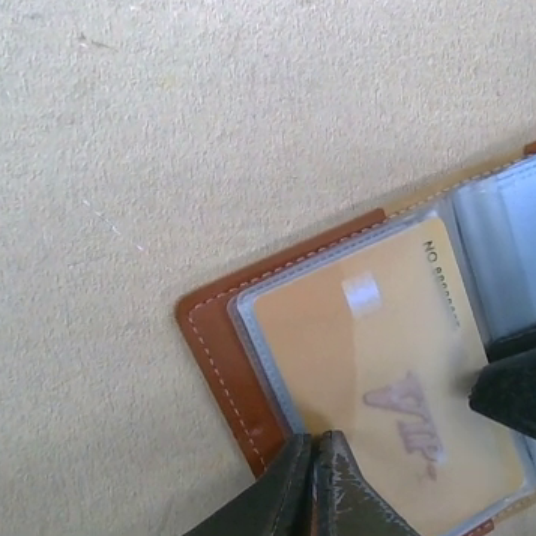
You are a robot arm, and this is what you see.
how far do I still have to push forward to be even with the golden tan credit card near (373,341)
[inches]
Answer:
Measured along the approach axis, the fingertips are short of the golden tan credit card near (373,341) by 0.8 in.
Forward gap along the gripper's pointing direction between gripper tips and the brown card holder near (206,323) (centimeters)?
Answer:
The brown card holder near (206,323) lies ahead of the gripper tips, along the gripper axis, by 1.9 cm.
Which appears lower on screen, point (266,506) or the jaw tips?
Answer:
Point (266,506) is lower in the shot.
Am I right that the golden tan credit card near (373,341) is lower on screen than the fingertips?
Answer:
Nope.
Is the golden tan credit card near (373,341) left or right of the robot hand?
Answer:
The side of the gripper that the golden tan credit card near (373,341) is on is the right.
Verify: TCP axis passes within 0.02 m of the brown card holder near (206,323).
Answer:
nope
